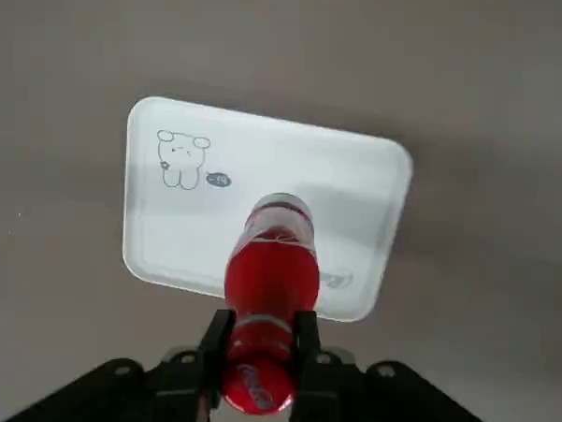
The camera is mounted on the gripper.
**Question:** Is the Coca-Cola bottle seen at <271, 275> at a shallower depth than the spot at pixel <362, 358>?
**Answer:** yep

**Question:** depth check: the spot at pixel <91, 308> beyond the spot at pixel <172, 1>?
**Answer:** yep

**Question:** Tell me how far into the scene the spot at pixel <316, 176> sits, measured from the camera. Use cm. Reply in plain English.
**Answer:** Seen from the camera, the spot at pixel <316, 176> lies at a depth of 39.5 cm.

**Question:** Please identify which of the spot at pixel <239, 97> and the spot at pixel <292, 224> is nearest the camera. Reply in plain English.
**Answer:** Comparing how far the spot at pixel <239, 97> and the spot at pixel <292, 224> are from the camera, the nearer is the spot at pixel <292, 224>.

**Question:** If I'm looking through this camera, how far away is the spot at pixel <360, 11>, in cm? Reply in plain English.
**Answer:** The distance from the camera to the spot at pixel <360, 11> comes out to 34.5 cm.

